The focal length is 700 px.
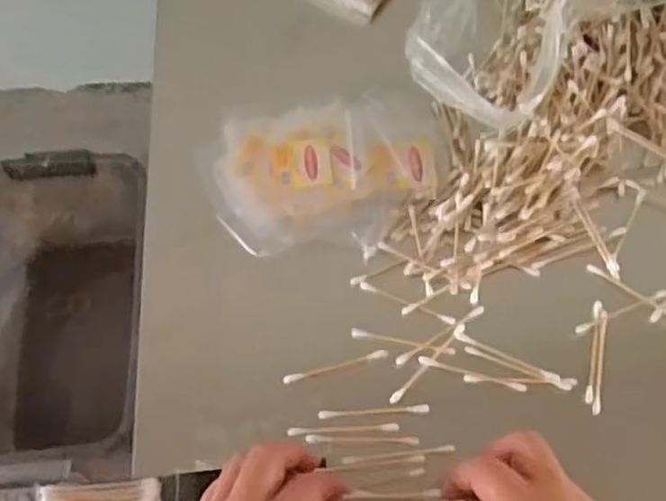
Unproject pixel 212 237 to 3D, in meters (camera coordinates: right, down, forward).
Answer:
(-0.087, -0.009, 0.506)

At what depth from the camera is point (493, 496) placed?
0.387m

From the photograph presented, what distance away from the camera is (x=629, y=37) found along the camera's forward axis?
1.723 feet

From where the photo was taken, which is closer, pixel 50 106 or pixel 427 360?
pixel 427 360

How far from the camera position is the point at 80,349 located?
1.043 meters

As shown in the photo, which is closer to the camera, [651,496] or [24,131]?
[651,496]

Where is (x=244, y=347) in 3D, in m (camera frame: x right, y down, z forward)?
(-0.061, 0.066, 0.479)

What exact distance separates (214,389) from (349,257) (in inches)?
5.16

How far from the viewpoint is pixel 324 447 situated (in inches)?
17.84

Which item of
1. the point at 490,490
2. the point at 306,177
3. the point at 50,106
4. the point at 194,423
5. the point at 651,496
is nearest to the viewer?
the point at 490,490

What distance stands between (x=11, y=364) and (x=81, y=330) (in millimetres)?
130

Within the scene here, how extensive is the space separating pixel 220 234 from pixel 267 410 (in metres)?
0.131

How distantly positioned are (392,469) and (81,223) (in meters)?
0.732

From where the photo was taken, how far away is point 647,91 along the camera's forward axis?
53.0 cm

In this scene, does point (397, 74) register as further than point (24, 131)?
No

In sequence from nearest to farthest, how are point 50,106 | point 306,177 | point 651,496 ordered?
1. point 306,177
2. point 651,496
3. point 50,106

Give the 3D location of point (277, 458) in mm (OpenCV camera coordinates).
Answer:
(-32, 119, 400)

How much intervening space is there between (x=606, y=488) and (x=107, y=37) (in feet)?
3.496

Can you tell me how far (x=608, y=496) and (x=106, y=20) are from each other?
107.5 centimetres

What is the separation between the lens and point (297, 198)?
0.505 m

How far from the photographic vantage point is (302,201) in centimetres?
50.5

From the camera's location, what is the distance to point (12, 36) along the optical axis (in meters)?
1.155

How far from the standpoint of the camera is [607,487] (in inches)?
22.93
